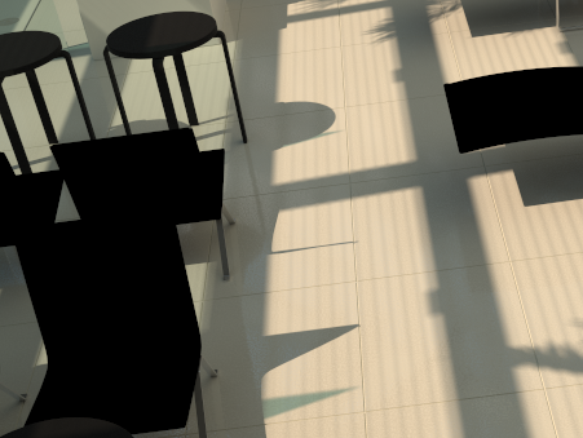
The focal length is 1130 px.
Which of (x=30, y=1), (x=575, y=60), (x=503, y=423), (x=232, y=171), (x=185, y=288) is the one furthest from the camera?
(x=30, y=1)

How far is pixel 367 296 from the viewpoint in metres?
5.90

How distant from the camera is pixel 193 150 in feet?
19.5

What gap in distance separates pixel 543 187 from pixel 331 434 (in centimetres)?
240

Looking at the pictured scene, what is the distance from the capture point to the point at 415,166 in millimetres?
7116

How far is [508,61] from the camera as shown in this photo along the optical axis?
8.32 meters

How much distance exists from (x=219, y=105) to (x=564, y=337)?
150 inches

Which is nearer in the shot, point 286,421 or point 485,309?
point 286,421

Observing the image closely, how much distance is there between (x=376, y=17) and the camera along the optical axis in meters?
9.49

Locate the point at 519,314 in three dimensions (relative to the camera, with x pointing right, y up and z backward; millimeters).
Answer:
(1116, -454, -5526)

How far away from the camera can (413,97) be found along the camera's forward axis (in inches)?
316

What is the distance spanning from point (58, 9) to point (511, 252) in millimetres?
6021

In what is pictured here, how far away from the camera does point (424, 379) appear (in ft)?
17.0

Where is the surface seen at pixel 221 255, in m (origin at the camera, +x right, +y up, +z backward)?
(-0.38, -0.20, -6.31)

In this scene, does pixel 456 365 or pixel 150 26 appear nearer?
pixel 456 365

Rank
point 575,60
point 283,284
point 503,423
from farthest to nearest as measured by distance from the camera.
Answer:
1. point 575,60
2. point 283,284
3. point 503,423

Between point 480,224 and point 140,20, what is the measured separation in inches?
106

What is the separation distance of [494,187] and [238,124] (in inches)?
82.1

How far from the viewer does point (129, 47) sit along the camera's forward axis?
7314mm

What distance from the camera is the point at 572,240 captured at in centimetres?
606

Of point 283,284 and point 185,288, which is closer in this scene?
point 185,288

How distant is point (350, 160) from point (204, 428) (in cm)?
276

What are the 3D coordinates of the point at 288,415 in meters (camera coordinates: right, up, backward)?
(-0.02, -0.88, -5.12)
